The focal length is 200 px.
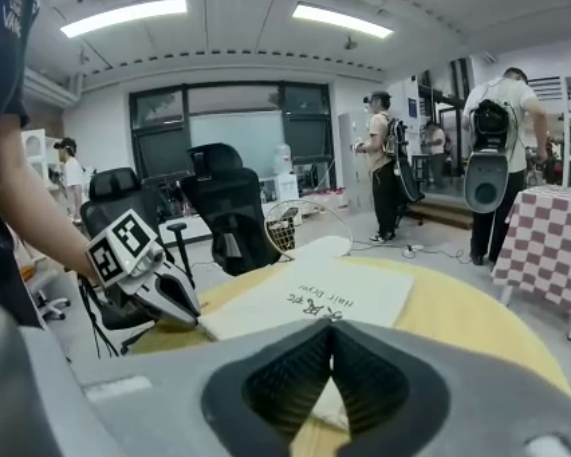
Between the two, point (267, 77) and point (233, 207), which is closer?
point (233, 207)

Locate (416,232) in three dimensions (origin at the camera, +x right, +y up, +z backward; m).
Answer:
(1.685, -0.068, -2.284)

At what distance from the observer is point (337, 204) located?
3411 millimetres

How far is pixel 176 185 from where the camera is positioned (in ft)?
11.115

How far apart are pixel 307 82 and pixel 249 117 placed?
4.455 ft

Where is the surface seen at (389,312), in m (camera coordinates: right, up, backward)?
(0.154, -0.133, -0.273)

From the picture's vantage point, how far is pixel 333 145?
3878mm

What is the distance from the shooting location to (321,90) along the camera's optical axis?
354.2 centimetres

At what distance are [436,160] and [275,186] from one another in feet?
11.359

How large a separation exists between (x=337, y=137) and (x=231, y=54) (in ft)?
7.873

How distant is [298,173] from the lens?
391.3cm

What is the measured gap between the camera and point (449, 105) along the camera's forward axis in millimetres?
4524

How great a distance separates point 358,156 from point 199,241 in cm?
310.8

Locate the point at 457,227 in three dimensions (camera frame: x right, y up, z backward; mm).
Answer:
(2320, -7, -2144)

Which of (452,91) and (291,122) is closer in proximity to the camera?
(291,122)

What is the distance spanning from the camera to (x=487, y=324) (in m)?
0.182

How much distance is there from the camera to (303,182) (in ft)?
13.089

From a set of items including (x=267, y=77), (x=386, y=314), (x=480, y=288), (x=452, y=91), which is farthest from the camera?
(x=452, y=91)

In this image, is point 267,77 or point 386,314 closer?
point 386,314

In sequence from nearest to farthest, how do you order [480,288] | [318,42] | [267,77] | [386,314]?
1. [386,314]
2. [480,288]
3. [318,42]
4. [267,77]

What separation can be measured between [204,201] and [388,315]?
1.159 meters

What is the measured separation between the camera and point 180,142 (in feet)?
10.544

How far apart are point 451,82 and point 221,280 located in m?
8.319
